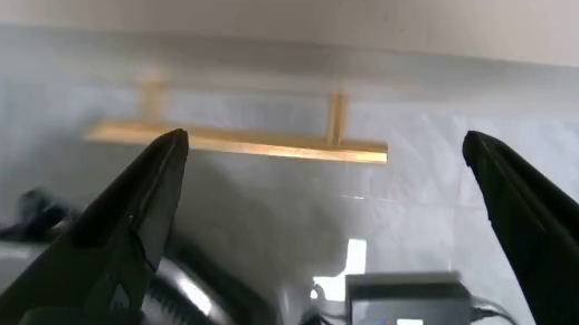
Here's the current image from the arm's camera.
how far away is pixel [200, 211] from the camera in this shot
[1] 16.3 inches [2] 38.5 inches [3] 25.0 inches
3
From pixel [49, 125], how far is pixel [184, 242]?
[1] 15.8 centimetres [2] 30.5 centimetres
2
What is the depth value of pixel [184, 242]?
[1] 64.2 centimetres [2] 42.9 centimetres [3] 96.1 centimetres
1
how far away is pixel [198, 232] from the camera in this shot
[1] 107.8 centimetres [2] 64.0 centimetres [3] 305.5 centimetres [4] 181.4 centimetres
2
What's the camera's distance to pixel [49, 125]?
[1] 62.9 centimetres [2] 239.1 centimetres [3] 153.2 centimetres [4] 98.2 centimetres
1
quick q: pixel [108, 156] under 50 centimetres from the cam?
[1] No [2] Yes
1
